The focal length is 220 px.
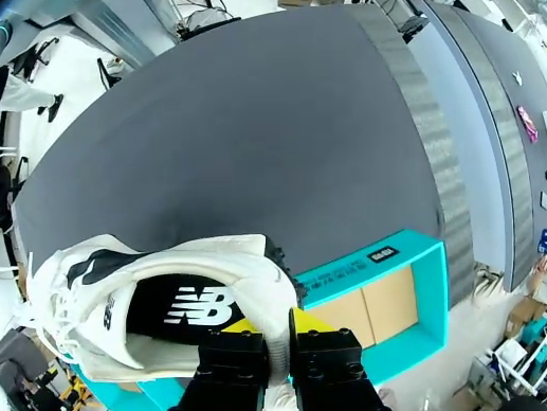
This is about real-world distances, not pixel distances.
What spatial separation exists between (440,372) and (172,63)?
8.304 ft

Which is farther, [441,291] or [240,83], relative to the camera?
[240,83]

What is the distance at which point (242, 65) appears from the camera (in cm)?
44.6

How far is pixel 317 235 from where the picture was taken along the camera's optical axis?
0.47m

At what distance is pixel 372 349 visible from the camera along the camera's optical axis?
0.47m

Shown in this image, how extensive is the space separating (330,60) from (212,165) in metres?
0.37

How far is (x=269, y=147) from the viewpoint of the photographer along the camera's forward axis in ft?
1.50

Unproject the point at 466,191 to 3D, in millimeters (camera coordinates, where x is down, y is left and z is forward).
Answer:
(-55, -541, 458)

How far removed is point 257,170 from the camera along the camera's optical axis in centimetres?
46.0

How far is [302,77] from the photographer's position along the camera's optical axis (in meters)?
0.45

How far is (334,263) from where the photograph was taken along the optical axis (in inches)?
17.95

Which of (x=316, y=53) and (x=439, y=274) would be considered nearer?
(x=439, y=274)

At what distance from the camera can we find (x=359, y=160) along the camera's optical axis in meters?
0.46

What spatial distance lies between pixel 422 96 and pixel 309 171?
38.8 centimetres

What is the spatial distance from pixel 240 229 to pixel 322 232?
17.3cm

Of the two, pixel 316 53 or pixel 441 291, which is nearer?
pixel 441 291

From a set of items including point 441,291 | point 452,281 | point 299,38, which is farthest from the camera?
point 452,281

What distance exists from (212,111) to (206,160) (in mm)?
112

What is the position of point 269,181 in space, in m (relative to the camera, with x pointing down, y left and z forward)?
(-0.049, 0.009, 0.461)

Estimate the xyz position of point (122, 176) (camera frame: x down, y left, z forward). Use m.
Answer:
(-0.080, 0.377, 0.464)

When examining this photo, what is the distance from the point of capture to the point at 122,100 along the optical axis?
1.479 ft

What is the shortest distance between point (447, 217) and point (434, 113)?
11.07 inches

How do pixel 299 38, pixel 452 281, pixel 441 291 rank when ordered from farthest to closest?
pixel 452 281, pixel 299 38, pixel 441 291
